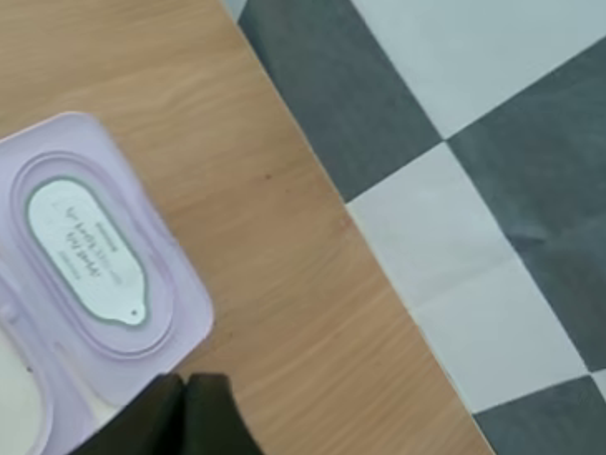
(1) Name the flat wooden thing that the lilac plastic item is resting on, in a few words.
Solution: a wooden tabletop or board
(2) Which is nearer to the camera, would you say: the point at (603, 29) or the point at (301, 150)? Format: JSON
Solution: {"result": "point at (603, 29)"}
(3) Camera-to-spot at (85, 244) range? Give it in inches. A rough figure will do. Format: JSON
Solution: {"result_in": 10}
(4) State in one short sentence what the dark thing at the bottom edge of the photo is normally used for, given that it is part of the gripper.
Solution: It is normally used for gripping and holding objects.
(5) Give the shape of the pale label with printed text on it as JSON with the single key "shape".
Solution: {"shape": "elongated oval"}
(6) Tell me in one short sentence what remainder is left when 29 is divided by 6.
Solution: Dividing 29 by 6 leaves a remainder of 5.
